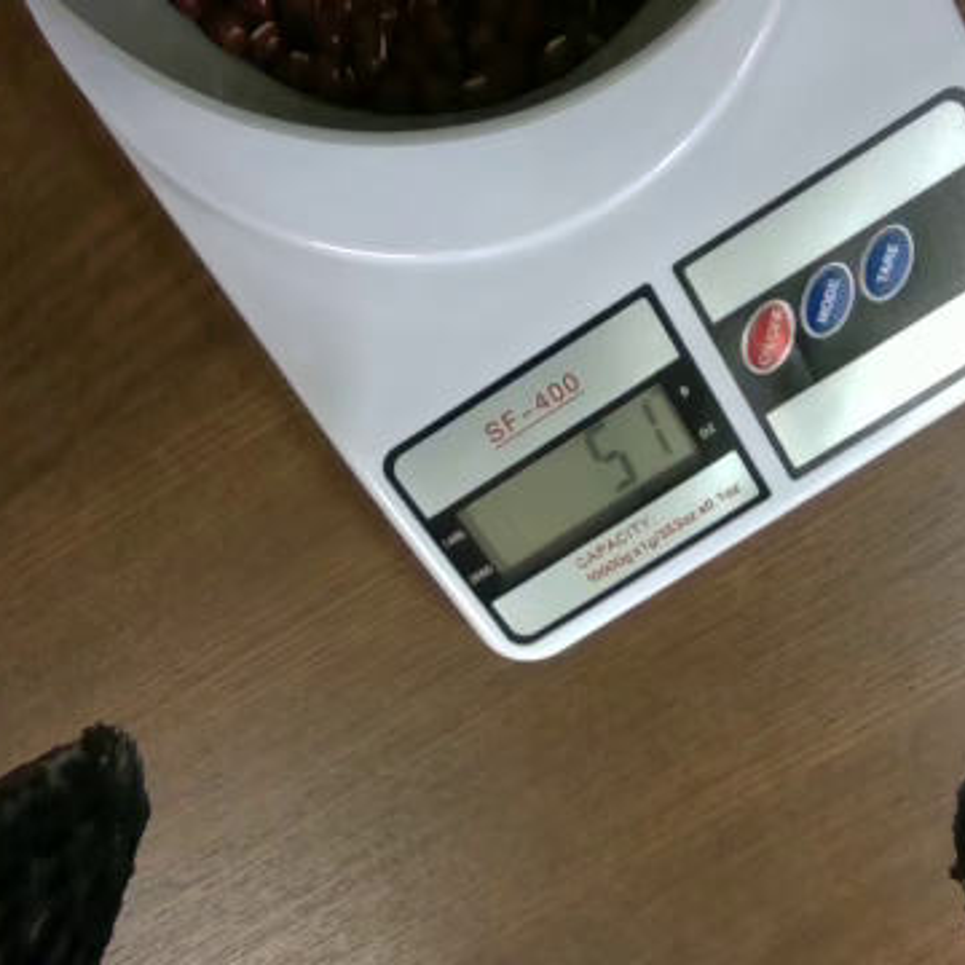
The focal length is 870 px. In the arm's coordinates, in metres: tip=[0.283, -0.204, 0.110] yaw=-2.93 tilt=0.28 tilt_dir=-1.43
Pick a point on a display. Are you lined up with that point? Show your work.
Display: at (585, 481)
Spot straight below the gripper: (554, 552)
Gap right in the image ≈ 0.007 m
Gap up in the image ≈ 0.016 m
Image right, in the arm's axes = (cos(yaw), sin(yaw)) = (cos(-2.93), sin(-2.93)) = (-0.978, -0.210)
Image up, in the arm's axes = (-sin(yaw), cos(yaw)) = (0.210, -0.978)
Move = gap right × image right + gap up × image up = 0.007 × (-0.978, -0.210) + 0.016 × (0.210, -0.978) = (-0.003, -0.017) m
Goal = tip + move = (0.283, -0.204) + (-0.003, -0.017) = (0.280, -0.221) m
Length of the move = √((-0.003)² + (-0.017)²) = 0.017 m
Lined up (within 0.02 m)? 0.017 < 0.02, so yes
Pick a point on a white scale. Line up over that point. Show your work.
White scale: at (623, 298)
Spot straight below the gripper: (554, 552)
Gap right in the image ≈ 0.013 m
Gap up in the image ≈ 0.056 m
Image right, in the arm's axes = (cos(yaw), sin(yaw)) = (cos(-2.93), sin(-2.93)) = (-0.978, -0.210)
Image up, in the arm's axes = (-sin(yaw), cos(yaw)) = (0.210, -0.978)
Move = gap right × image right + gap up × image up = 0.013 × (-0.978, -0.210) + 0.056 × (0.210, -0.978) = (-0.001, -0.057) m
Goal = tip + move = (0.283, -0.204) + (-0.001, -0.057) = (0.282, -0.261) m
Length of the move = √((-0.001)² + (-0.057)²) = 0.057 m
Lined up to begin with (within 0.02 m)? 0.057 ≥ 0.02, so no
